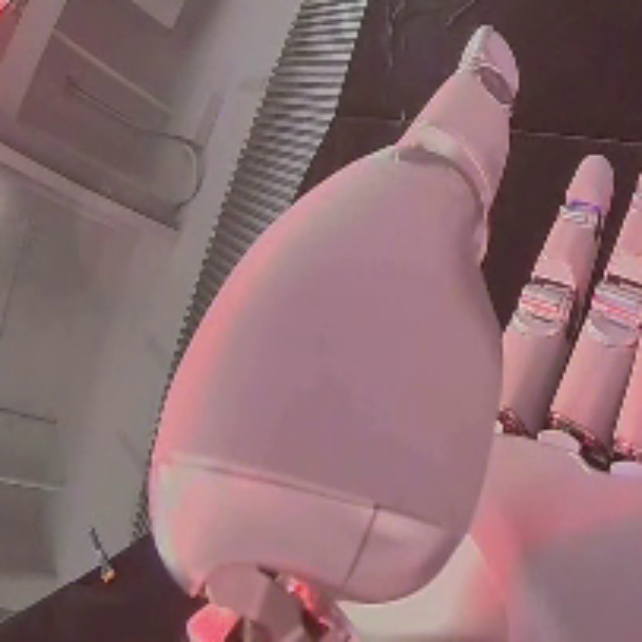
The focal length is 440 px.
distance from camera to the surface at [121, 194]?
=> 6.4ft
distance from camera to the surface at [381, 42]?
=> 3.8ft
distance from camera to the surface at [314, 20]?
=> 5.4ft
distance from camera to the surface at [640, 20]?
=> 1.8ft
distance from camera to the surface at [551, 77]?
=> 2.3ft
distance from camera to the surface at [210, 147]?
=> 6.4ft
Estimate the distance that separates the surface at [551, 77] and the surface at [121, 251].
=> 6.2ft
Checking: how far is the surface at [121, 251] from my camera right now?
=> 6.5ft
